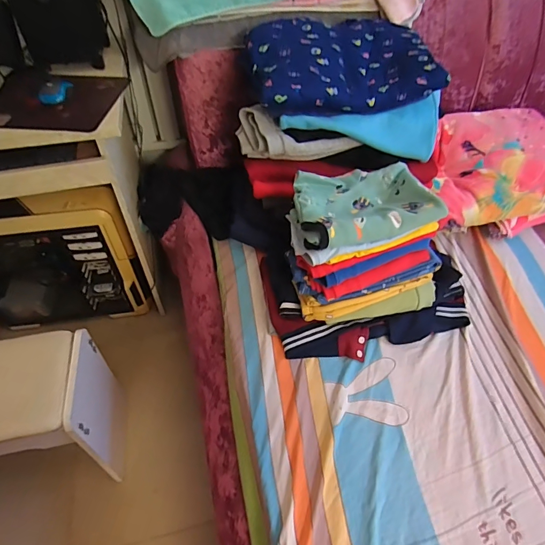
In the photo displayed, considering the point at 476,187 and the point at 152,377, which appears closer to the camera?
the point at 476,187

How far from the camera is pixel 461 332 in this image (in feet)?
2.83

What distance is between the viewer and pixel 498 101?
46.50 inches

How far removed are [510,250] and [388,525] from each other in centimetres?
75.3

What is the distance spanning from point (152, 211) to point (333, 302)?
64.9 cm

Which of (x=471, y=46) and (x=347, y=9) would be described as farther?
(x=471, y=46)

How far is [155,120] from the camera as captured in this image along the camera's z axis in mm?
1303

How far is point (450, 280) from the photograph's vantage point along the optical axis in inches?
33.61

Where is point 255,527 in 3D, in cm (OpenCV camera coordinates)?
(-3.0, 43.8, 67.5)

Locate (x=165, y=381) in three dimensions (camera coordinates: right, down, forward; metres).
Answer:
(-0.304, 0.310, 1.110)

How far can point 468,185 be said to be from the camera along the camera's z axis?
3.228 ft

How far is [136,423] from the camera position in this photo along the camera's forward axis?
3.508ft

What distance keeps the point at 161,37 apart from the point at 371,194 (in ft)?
2.02

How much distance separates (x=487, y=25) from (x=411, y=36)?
35.4 cm

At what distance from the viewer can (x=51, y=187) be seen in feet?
2.98

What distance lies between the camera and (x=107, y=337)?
122.1 cm

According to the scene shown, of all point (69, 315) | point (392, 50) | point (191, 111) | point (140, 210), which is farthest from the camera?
point (69, 315)

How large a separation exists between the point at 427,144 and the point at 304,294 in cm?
45.1

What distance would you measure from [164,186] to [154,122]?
0.29m

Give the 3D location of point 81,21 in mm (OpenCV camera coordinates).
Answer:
(-435, -570, 892)

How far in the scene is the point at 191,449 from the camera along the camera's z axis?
1026mm

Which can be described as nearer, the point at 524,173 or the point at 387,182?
the point at 387,182

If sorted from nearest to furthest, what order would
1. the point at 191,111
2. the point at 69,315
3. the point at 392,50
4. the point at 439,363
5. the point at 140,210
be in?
the point at 439,363
the point at 392,50
the point at 191,111
the point at 140,210
the point at 69,315
